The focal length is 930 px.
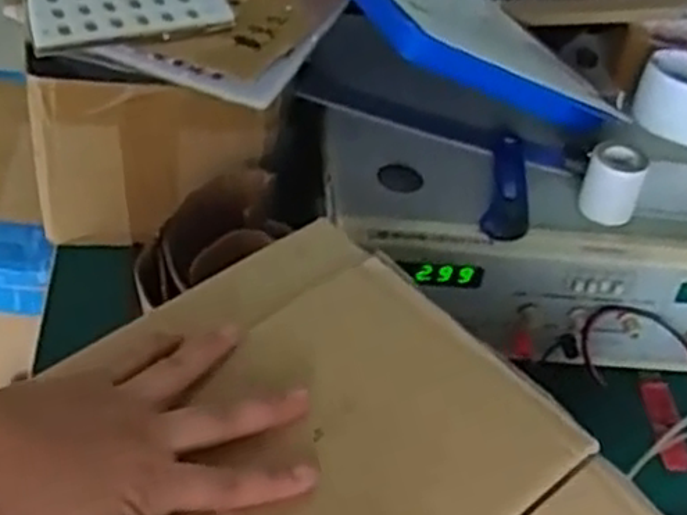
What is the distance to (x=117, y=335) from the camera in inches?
19.96

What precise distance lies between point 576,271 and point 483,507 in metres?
0.279

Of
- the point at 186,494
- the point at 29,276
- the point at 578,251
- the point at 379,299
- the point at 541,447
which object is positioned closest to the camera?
the point at 186,494

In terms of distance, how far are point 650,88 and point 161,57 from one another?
16.15 inches

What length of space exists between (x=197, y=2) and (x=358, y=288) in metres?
0.304

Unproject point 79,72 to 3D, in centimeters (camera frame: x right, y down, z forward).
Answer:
(-20.2, -14.1, 69.4)

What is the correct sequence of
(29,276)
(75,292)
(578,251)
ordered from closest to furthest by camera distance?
1. (578,251)
2. (75,292)
3. (29,276)

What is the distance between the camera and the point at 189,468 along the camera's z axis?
0.431m

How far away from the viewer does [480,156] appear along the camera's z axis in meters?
0.760

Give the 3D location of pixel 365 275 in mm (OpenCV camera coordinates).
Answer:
(12, 10, 544)

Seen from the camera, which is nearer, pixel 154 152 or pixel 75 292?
pixel 154 152

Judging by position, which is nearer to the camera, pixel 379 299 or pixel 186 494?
pixel 186 494

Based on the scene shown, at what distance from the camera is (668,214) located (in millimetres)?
718

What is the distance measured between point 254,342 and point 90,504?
0.140 meters

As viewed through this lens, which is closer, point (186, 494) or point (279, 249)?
point (186, 494)

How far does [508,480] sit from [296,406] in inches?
4.28

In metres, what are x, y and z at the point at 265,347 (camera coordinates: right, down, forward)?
(-0.042, 0.048, 0.503)

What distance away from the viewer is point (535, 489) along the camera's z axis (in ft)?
1.529

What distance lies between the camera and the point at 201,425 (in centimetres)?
44.7

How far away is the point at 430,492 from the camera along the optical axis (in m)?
0.460

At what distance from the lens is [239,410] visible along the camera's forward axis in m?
0.459

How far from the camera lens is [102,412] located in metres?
0.425

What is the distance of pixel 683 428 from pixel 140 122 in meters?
0.459
